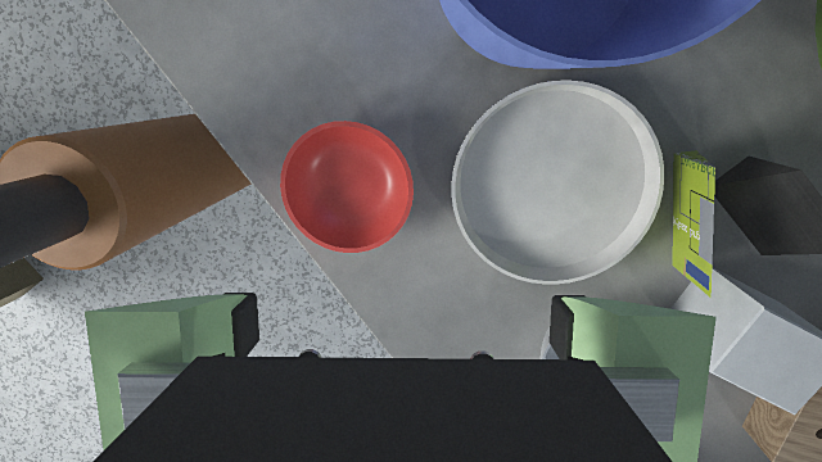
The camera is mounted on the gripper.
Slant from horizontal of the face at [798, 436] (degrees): 0
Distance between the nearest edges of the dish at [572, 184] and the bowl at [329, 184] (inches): 0.9
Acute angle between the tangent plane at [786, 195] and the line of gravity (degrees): 31
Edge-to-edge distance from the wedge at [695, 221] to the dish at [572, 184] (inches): 0.5
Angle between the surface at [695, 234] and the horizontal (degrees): 90
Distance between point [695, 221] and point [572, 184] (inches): 2.8
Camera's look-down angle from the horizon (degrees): 72
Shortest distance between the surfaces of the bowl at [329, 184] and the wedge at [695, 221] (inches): 6.1
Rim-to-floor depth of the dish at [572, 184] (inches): 0.6
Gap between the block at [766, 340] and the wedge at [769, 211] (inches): 0.8
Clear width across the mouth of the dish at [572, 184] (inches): 4.6
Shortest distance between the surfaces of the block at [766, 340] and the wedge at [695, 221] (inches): 0.2
